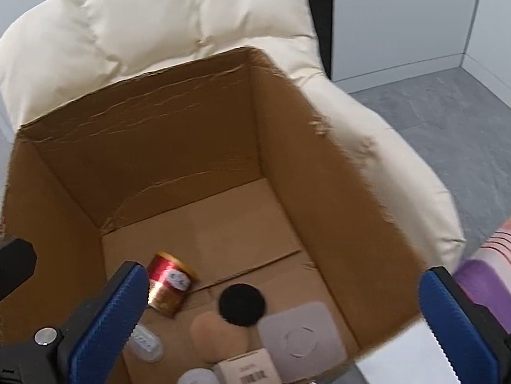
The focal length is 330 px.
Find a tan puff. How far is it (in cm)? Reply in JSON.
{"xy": [211, 333], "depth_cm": 32.2}
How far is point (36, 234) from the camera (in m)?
0.240
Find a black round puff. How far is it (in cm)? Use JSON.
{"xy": [242, 304], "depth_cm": 33.8}
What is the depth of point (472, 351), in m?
0.067
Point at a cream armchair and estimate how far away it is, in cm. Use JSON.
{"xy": [152, 11], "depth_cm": 42.3}
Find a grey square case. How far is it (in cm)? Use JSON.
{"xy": [301, 339], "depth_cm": 31.0}
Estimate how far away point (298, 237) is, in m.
0.413
